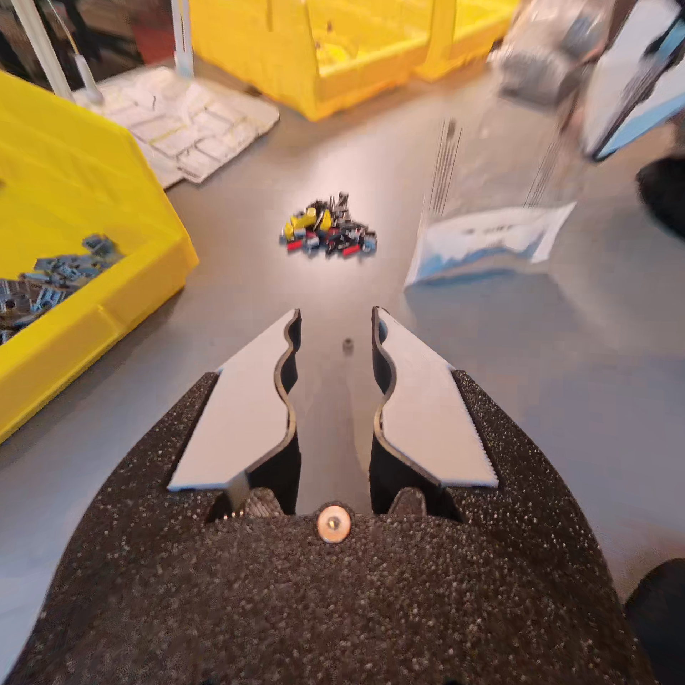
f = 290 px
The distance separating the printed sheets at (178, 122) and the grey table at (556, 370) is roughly 42.6 cm.
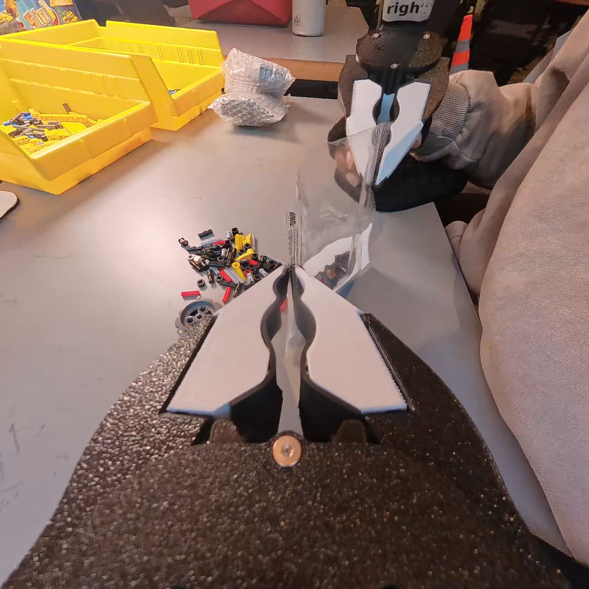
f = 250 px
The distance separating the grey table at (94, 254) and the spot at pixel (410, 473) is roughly 32.4 cm.
